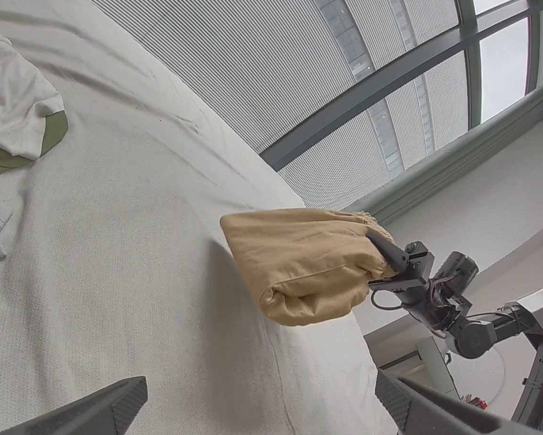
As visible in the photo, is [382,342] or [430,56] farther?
[382,342]

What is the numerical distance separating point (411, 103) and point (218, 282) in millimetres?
1669

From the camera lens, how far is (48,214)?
7.62 inches

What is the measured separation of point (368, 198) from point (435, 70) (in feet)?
3.305

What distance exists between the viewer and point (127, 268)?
248 mm

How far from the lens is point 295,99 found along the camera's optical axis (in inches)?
53.40

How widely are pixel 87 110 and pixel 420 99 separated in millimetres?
1767

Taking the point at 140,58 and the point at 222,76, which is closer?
the point at 140,58

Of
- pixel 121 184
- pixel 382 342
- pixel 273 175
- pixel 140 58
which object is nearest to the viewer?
pixel 121 184

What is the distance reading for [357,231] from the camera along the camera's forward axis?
33.4 centimetres

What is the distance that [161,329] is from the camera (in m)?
0.239

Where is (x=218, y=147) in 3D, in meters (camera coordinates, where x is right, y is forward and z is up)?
(-0.171, 0.800, 0.234)

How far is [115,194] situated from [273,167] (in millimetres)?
1245

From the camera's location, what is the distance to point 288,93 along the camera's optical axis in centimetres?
132.1

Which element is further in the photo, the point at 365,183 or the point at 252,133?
the point at 365,183

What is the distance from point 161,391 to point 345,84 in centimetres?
162.1

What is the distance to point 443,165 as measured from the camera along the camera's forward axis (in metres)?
1.730

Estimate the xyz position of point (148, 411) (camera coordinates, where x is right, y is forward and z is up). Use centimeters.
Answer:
(-11.3, 16.5, -17.5)

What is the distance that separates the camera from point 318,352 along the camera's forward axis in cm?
52.7

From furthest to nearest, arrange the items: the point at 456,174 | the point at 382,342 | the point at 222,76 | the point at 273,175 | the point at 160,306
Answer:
the point at 382,342, the point at 456,174, the point at 273,175, the point at 222,76, the point at 160,306

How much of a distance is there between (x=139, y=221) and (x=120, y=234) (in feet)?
0.146

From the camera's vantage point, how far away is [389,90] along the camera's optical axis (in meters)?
1.306

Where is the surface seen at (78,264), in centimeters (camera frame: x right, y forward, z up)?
(-19.0, 19.8, -4.0)
